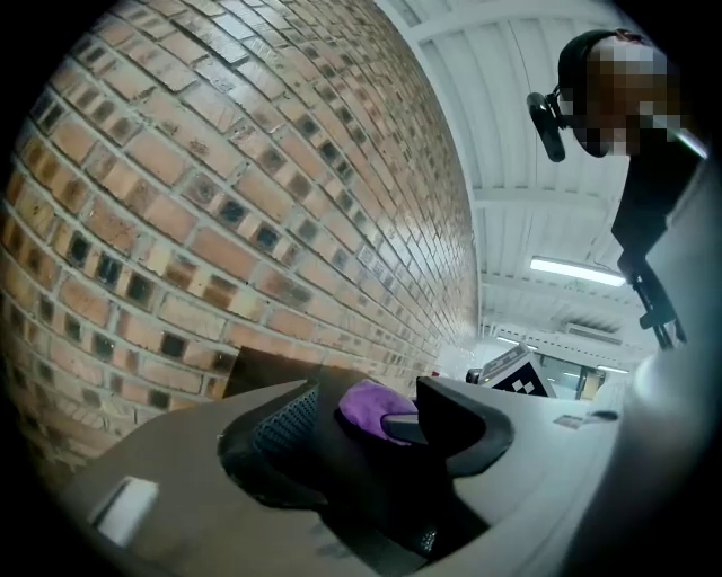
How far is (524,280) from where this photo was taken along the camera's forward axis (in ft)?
7.360

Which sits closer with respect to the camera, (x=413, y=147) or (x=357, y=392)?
(x=357, y=392)

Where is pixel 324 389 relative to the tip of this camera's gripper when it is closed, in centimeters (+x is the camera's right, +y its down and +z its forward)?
(-8.5, 13.0, 17.0)

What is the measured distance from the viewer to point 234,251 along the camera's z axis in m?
0.241

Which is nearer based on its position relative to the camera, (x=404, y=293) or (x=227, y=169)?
(x=227, y=169)

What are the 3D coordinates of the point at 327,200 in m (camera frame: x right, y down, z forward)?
(-0.087, -0.200, 0.349)

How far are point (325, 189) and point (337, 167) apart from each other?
71 mm

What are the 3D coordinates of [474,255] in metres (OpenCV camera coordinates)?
(1.183, -0.376, 1.669)

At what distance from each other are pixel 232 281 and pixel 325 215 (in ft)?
0.755

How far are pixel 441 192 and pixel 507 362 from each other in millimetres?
908

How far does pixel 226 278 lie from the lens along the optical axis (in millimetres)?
239

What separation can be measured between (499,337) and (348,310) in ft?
18.451

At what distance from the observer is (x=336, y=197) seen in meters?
0.365

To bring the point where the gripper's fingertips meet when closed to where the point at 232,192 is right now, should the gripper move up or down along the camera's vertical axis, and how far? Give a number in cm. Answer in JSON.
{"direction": "up", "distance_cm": 21.5}

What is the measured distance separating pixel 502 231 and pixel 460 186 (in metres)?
1.265

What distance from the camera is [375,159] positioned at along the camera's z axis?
42.0 cm

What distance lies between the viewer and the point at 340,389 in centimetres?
31.4

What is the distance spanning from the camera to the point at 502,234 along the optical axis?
1.790 meters

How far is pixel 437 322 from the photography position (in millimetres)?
1070

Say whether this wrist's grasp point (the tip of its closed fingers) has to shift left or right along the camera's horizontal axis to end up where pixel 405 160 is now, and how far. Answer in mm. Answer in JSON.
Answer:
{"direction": "right", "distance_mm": 133}

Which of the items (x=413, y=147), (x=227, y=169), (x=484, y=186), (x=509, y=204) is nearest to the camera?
(x=227, y=169)

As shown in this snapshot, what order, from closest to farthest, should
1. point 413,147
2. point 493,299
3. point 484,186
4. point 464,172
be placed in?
point 413,147
point 464,172
point 484,186
point 493,299

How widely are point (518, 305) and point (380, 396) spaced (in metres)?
4.214

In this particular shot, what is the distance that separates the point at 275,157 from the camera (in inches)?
9.73

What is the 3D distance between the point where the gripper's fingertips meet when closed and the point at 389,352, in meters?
0.615

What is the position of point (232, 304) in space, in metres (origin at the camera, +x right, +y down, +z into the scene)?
(-0.235, 0.027, 0.254)

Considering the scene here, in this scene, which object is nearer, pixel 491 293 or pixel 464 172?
pixel 464 172
